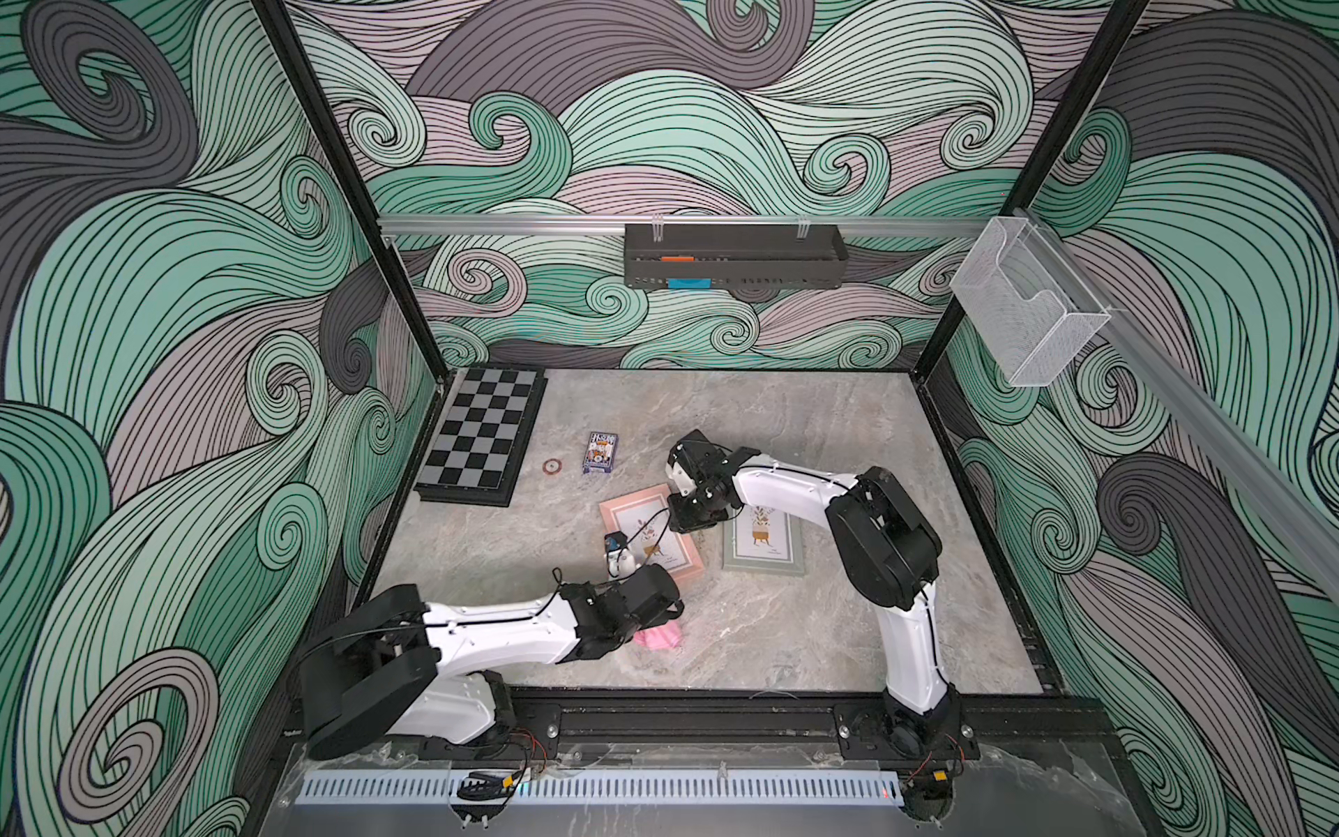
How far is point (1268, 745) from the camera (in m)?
0.568
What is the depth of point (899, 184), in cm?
93.2
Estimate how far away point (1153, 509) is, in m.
0.700
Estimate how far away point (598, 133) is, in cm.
86.1
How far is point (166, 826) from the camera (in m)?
0.577
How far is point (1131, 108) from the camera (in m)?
0.732
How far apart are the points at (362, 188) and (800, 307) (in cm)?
90.3
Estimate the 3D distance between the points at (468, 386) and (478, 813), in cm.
79.9
